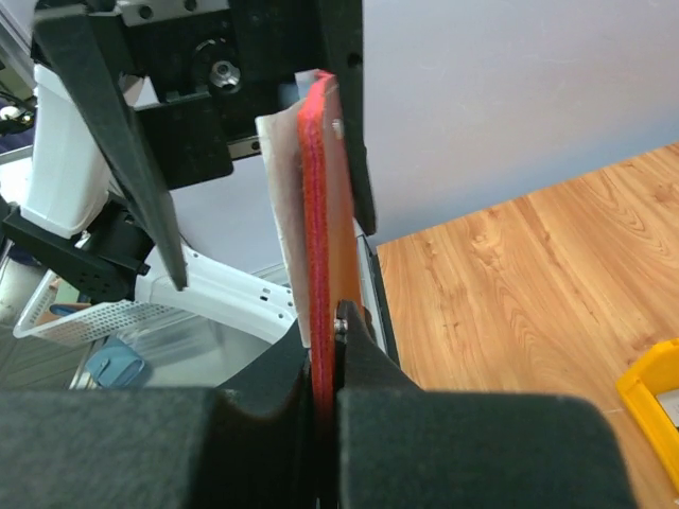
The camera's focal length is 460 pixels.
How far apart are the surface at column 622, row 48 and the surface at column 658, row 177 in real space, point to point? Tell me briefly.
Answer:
198 millimeters or so.
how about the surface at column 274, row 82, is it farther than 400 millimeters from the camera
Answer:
No.
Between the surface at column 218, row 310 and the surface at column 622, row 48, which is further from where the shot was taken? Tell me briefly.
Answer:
The surface at column 622, row 48 is deeper.
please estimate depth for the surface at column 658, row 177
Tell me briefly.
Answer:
667 millimeters, roughly.
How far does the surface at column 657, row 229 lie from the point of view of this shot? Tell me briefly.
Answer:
604 millimeters or so.
